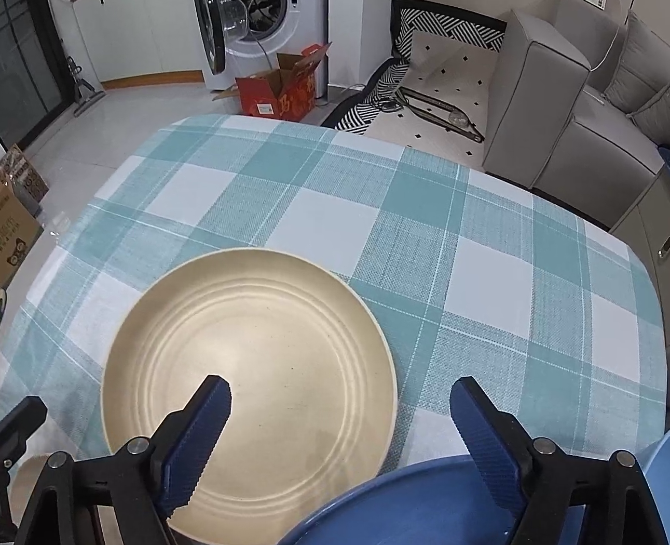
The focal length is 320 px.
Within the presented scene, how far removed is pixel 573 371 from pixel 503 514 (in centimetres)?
14.6

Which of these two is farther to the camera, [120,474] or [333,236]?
[333,236]

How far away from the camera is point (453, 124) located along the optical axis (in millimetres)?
1112

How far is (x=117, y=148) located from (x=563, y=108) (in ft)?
5.606

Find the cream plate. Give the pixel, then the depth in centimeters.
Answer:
[247,370], 20.3 centimeters

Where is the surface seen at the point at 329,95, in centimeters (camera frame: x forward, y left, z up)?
(117.3, 2.4, 73.1)

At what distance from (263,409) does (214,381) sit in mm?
105

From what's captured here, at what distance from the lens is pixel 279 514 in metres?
0.144

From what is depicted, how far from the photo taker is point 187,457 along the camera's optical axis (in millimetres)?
70

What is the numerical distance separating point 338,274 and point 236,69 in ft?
4.382

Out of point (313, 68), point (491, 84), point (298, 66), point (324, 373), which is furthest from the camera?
point (491, 84)

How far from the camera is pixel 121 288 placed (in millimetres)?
240

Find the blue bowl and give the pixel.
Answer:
[402,536]

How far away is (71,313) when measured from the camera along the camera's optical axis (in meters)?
0.226

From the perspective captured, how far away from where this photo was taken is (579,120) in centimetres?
62.5

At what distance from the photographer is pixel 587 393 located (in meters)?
0.187

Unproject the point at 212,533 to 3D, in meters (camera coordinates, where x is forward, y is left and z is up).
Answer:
(0.128, 0.074, -0.150)

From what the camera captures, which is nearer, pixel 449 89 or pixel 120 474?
pixel 120 474

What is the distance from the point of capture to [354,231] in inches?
10.49
